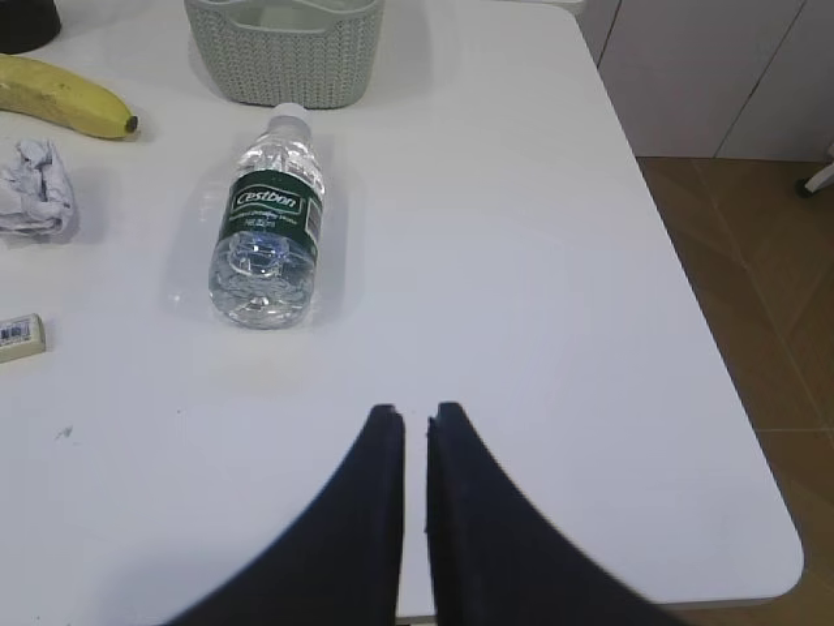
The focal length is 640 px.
Does the right half of the photo contain less or more of the bottle at (262, 274) than the left half?
less
Would a gripper starting at the right edge of the image have more or less risk of hitting the basket at (270, 52) than one at the left edge?
less
